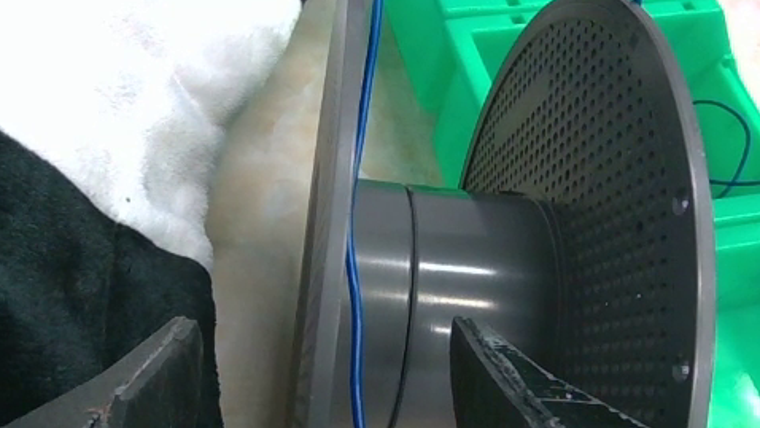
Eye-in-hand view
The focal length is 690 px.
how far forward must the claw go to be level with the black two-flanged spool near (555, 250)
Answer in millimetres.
35 millimetres in the pointing direction.
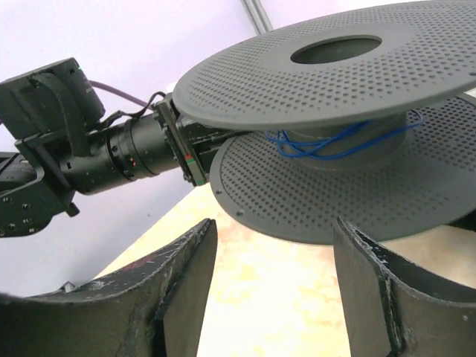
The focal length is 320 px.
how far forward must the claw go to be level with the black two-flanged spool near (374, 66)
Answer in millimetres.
50 millimetres in the pointing direction.
